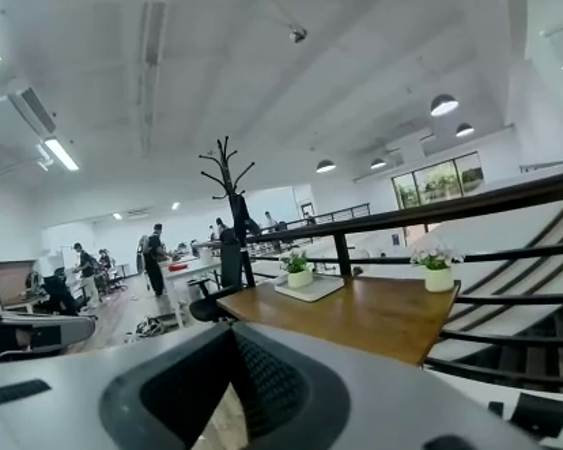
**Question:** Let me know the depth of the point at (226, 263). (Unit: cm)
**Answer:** 211 cm

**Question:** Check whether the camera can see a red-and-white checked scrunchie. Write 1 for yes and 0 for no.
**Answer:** 0

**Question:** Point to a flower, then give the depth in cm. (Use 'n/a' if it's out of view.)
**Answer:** (297, 273), 104 cm

